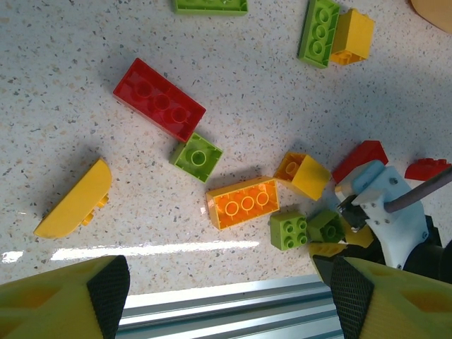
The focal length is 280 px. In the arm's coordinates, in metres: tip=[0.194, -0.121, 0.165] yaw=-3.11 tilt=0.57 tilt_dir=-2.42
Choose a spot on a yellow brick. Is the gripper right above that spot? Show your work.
Yellow brick: at (352, 42)
Where the gripper would land: (149, 190)
Gap right in the image ≈ 0.190 m
Gap up in the image ≈ 0.135 m
Image right, in the arm's axes = (cos(yaw), sin(yaw)) = (cos(-3.11), sin(-3.11)) = (-1.000, -0.032)
Image up, in the arm's axes = (-sin(yaw), cos(yaw)) = (0.032, -1.000)
Move = gap right × image right + gap up × image up = 0.190 × (-1.000, -0.032) + 0.135 × (0.032, -1.000) = (-0.186, -0.141) m
New position = tip + move = (0.194, -0.121) + (-0.186, -0.141) = (0.008, -0.262) m
Distance to move = √((-0.186)² + (-0.141)²) = 0.233 m
Lined up (within 0.02 m)? 0.233 ≥ 0.02, so no
